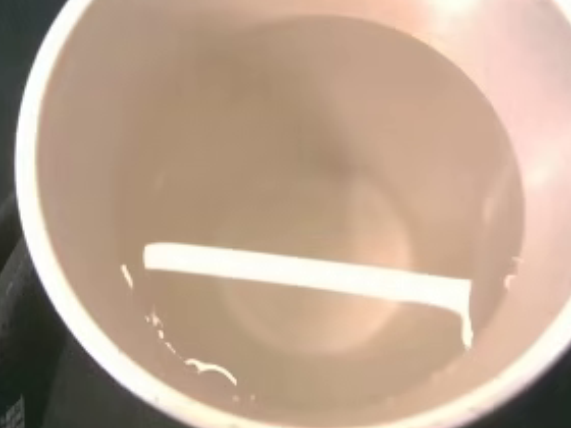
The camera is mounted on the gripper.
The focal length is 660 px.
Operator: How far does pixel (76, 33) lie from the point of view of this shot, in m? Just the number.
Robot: 0.089
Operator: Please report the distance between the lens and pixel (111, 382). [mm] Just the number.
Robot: 176
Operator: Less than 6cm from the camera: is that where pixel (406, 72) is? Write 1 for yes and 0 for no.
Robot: 0
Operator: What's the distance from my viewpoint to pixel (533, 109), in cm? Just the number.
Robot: 10.0
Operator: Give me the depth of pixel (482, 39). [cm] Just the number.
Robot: 10.1
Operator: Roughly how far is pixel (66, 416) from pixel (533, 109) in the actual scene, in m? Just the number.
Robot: 0.138
